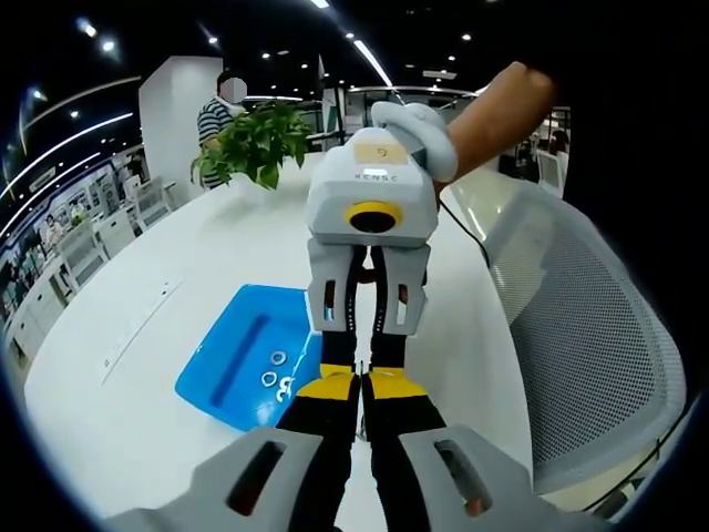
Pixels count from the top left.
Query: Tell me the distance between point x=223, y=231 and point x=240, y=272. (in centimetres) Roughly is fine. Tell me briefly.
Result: About 25 centimetres.
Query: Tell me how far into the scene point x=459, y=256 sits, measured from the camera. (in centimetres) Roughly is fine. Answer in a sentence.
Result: I'd say 40 centimetres.
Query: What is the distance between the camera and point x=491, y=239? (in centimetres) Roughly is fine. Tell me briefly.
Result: Close to 41 centimetres.
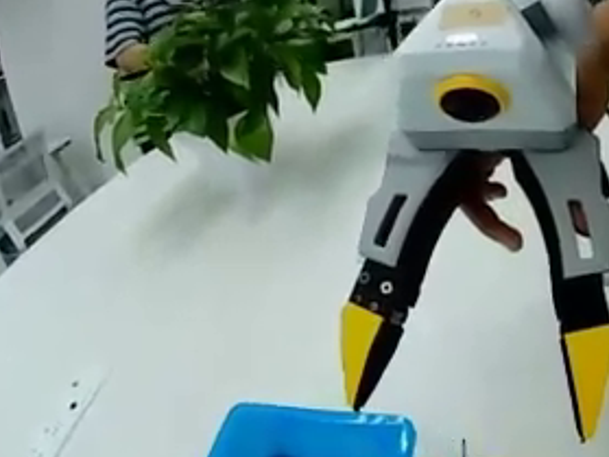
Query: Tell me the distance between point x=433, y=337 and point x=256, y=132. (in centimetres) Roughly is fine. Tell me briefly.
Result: About 41 centimetres.
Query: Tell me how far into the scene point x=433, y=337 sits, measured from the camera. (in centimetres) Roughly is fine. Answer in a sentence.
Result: I'd say 35 centimetres.
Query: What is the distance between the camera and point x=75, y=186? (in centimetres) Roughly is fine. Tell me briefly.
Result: Close to 287 centimetres.
